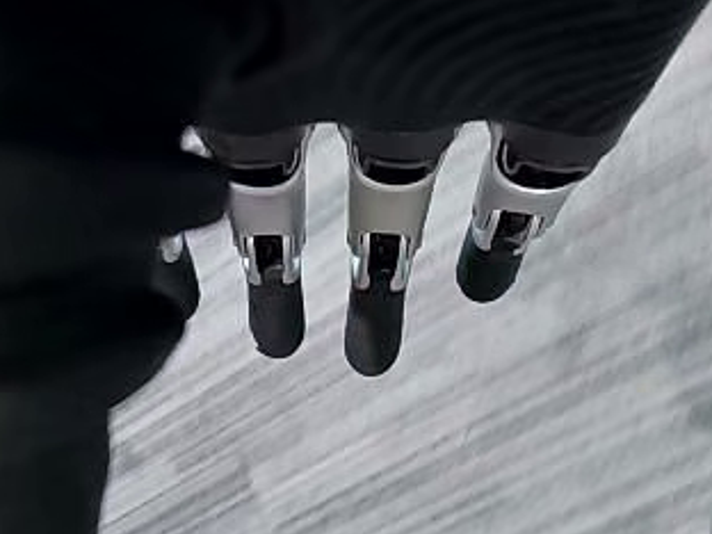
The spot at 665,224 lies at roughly 51.5 cm from the camera.
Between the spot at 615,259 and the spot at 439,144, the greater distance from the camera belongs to the spot at 615,259.
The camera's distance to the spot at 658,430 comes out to 48.4 cm.
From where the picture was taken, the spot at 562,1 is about 7.0 cm away.
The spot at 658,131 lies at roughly 53.1 cm from the camera.
